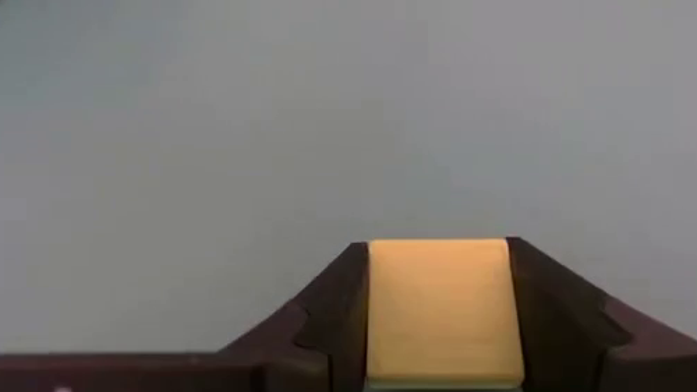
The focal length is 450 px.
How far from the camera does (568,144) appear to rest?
0.387 ft

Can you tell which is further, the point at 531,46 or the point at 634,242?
the point at 531,46

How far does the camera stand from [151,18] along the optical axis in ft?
0.555

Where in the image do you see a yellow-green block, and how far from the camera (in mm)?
(441, 307), 86 mm

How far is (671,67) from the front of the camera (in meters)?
0.124

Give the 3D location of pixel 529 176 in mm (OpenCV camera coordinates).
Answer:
(48, -5, 115)

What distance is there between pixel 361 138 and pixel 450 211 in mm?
34

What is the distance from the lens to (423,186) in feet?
0.392

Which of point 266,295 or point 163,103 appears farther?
point 163,103

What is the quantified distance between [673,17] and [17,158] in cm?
21.1

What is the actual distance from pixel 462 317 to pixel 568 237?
0.041m

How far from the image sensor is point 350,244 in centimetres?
10.6

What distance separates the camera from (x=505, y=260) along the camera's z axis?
93mm

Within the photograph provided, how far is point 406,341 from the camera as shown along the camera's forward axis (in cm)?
8.4

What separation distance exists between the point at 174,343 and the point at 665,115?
142 millimetres

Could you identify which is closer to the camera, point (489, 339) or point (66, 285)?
point (489, 339)

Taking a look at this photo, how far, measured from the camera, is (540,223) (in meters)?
0.109

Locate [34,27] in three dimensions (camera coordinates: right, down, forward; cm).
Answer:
(-11.8, -6.4, 17.7)
